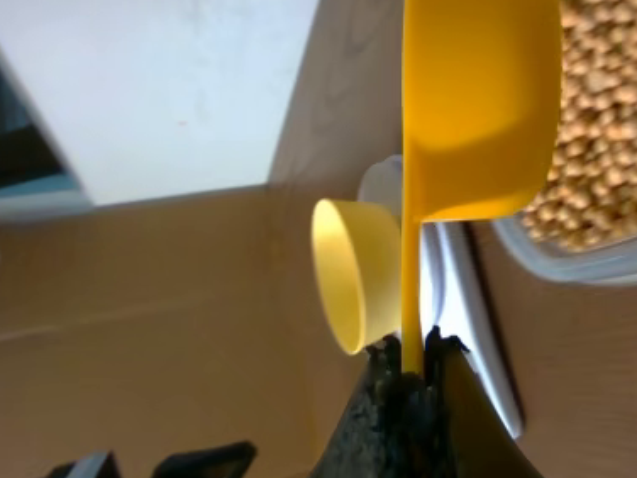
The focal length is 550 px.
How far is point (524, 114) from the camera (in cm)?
10.4
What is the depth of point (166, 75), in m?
0.737
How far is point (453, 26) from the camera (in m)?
0.103
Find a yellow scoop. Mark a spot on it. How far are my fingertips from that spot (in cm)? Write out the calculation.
Where the fingertips would meet: at (398, 394), depth ≈ 9.5 cm
Yellow scoop: at (481, 66), depth ≈ 10.3 cm
Ahead = object depth - fingertip depth = 10.3 - 9.5 = 0.8 cm
Right of the fingertips ≈ 1.6 cm
Down from the fingertips ≈ -5.8 cm
Distance = √(ahead² + right² + down²) = √(0.8² + 1.6² + (-5.8)²) = 6.1 cm
